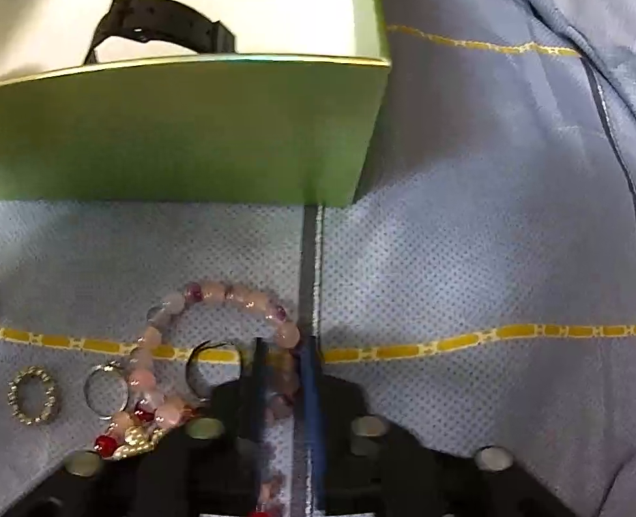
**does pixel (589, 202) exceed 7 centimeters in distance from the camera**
Yes

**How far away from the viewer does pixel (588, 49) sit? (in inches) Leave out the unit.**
6.6

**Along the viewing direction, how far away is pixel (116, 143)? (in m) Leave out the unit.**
0.109

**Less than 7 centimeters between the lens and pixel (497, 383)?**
No

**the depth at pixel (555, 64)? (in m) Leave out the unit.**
0.179

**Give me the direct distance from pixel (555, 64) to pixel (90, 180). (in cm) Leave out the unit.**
23.9

